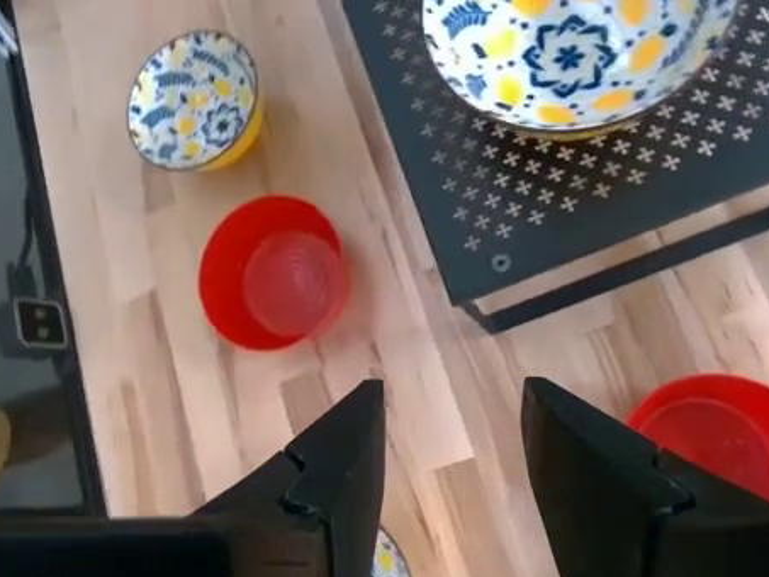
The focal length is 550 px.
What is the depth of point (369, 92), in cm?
46.7
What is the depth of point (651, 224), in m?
0.25
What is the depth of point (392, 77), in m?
0.29
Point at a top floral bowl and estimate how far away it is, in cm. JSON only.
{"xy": [561, 67], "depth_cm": 25.7}
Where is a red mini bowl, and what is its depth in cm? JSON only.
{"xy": [720, 418], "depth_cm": 36.1}
